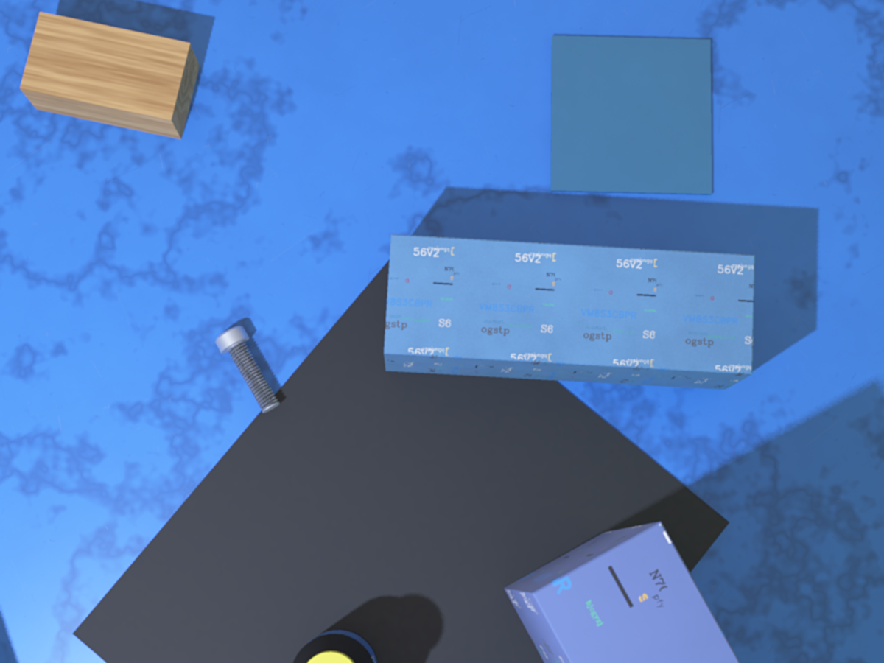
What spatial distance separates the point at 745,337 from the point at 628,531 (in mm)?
147

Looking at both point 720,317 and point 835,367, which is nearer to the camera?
point 720,317

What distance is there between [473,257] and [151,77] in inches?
8.74

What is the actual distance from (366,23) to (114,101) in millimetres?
164

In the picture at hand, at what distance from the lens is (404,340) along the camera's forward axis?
0.841m

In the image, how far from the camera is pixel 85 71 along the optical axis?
89.8 centimetres

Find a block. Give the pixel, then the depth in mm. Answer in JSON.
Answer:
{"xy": [110, 75], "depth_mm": 898}

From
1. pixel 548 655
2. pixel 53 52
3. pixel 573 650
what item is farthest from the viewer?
pixel 53 52

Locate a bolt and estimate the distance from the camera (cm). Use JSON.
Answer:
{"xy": [247, 366], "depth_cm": 90.0}

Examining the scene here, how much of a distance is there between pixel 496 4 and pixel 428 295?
217 millimetres

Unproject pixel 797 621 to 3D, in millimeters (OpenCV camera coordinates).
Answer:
(208, 170, 899)

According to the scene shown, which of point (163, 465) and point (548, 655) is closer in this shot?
point (548, 655)

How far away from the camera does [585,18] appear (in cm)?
95.3

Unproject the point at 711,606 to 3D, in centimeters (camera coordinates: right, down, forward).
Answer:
(15.8, 16.1, 89.9)

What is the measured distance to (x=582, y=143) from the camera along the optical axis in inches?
36.90

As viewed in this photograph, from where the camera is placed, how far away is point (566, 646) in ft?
2.257

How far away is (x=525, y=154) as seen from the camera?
939 mm

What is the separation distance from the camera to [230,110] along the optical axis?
0.939m

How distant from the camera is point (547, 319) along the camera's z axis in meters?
0.845
